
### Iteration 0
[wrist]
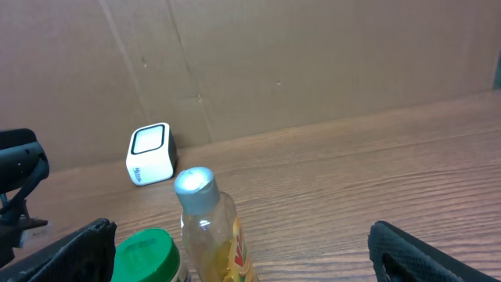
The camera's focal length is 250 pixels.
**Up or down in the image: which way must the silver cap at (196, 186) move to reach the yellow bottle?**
down


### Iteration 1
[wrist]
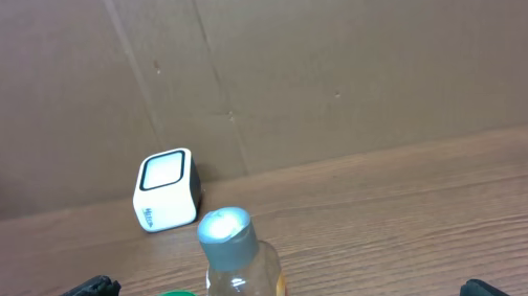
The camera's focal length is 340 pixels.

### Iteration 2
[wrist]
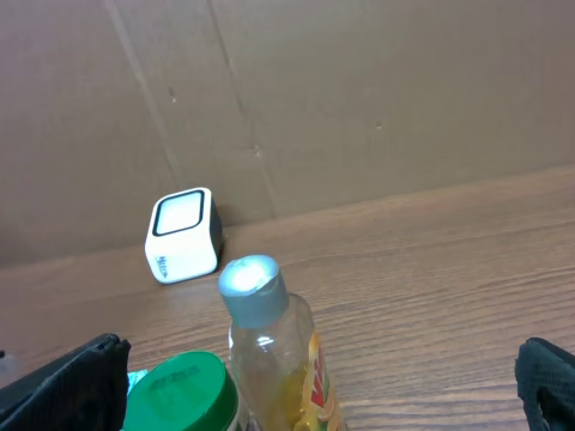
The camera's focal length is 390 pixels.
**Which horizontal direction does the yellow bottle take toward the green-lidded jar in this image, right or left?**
left

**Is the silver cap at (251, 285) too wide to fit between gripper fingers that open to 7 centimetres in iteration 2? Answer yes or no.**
no

